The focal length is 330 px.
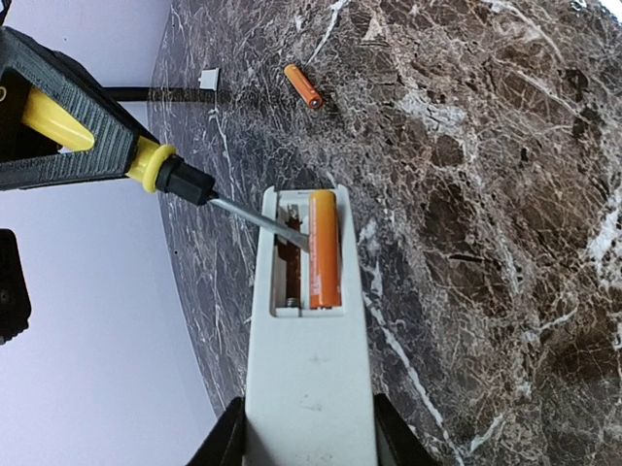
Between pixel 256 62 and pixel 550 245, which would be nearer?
pixel 550 245

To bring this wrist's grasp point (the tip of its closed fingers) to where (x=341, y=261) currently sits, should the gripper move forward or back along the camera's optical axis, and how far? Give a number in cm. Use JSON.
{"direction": "forward", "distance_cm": 2.0}

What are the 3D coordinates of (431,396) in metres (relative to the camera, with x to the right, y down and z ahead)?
(0.071, 0.089, 0.160)

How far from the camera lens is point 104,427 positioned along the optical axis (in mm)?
459

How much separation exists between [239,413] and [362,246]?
0.131 m

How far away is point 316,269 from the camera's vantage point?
0.110 meters

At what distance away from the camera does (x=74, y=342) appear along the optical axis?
0.499 metres

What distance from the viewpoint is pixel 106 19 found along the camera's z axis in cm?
54.6

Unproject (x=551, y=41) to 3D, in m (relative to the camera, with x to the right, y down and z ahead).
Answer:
(0.096, -0.075, 0.089)

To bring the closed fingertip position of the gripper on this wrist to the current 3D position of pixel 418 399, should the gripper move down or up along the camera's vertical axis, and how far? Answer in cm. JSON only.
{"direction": "down", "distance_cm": 4.1}

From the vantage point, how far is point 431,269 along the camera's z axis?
155mm

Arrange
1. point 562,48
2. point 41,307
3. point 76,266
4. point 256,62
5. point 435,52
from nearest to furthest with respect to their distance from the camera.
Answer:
point 562,48 < point 435,52 < point 256,62 < point 41,307 < point 76,266

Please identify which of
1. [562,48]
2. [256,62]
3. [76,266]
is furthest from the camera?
[76,266]

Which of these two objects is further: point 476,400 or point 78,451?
point 78,451

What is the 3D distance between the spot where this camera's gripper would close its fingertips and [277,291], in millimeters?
40

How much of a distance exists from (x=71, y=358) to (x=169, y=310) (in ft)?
0.735

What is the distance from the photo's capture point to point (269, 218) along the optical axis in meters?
0.122

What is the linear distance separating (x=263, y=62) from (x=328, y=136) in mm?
113

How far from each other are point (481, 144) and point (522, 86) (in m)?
0.031

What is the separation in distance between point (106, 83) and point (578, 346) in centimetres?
99.0

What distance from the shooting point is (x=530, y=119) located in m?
0.105

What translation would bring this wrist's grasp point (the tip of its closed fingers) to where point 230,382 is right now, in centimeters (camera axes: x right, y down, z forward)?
(-10.3, 15.3, 33.7)

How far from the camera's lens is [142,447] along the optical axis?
18.73 inches

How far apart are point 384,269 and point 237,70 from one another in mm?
245

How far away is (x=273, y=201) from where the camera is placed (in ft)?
0.433

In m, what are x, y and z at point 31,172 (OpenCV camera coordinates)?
(-0.101, -0.023, 0.094)

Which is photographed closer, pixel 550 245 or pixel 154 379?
pixel 550 245
